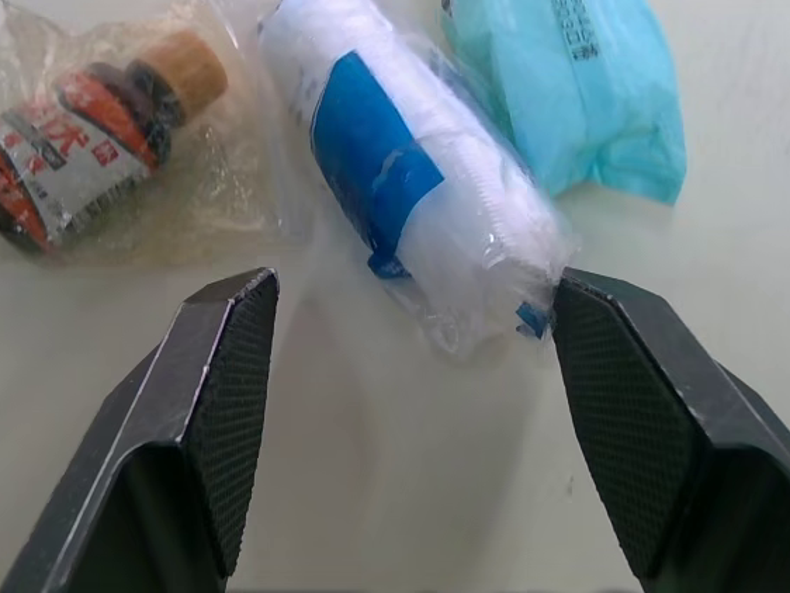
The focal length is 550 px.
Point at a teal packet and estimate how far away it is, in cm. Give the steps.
Location: (560, 45)
Edges: (461, 61), (674, 61)
Size in the image = 674 - 461 = 213 px
Physical size ≈ 5.1 cm
Distance from the camera = focal length * physical size / size in the image = 550 * 5.1 / 213 = 13.2 cm
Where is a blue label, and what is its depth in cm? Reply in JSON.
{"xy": [368, 144], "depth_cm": 11.1}
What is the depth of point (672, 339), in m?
0.069
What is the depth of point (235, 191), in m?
0.134
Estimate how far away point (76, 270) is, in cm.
12.4
